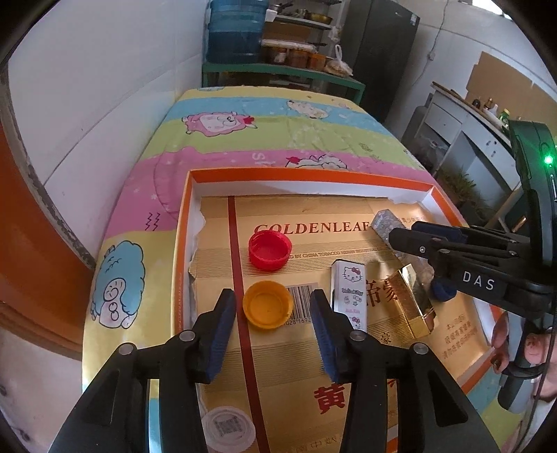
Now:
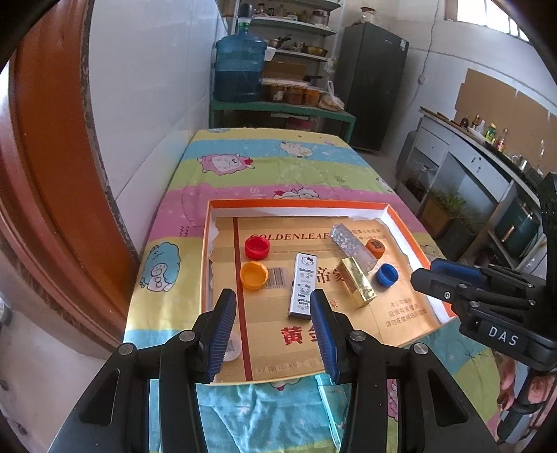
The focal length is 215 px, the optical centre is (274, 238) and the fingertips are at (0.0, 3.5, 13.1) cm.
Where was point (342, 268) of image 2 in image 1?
[398, 282]
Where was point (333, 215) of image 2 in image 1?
[369, 195]
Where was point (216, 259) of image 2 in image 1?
[200, 273]
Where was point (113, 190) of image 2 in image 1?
[37, 169]
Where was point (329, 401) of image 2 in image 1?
out of view
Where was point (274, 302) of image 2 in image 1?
[301, 347]
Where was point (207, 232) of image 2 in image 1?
[185, 219]
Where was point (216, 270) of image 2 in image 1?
[201, 294]
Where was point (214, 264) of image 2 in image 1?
[198, 282]
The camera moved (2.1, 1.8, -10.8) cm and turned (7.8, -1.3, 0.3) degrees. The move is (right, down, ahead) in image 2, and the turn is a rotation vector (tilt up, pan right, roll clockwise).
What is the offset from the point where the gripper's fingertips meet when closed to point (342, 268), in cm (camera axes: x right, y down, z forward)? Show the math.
Same point in image 1: (398, 282)
Lens distortion: too large to triangulate
Depth by eye ~ 24.9 cm
Right of the camera ~ 8.2 cm
Down from the camera ~ 3.6 cm
Offset = (right, down, depth) - fingertips = (8.2, 3.6, 24.9) - (0.0, 3.5, 13.1) = (8.2, 0.1, 11.8) cm
Would the fingertips close on that exact spot? no
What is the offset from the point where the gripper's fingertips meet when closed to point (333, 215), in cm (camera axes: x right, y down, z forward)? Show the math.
Same point in image 1: (369, 195)
Lens distortion: too large to triangulate
Depth by eye ~ 33.6 cm
Right of the camera ~ 9.5 cm
Down from the camera ~ -3.6 cm
Offset = (right, down, depth) - fingertips = (9.5, -3.6, 33.6) - (0.0, 3.5, 13.1) = (9.5, -7.1, 20.5) cm
Would the fingertips close on that exact spot? no
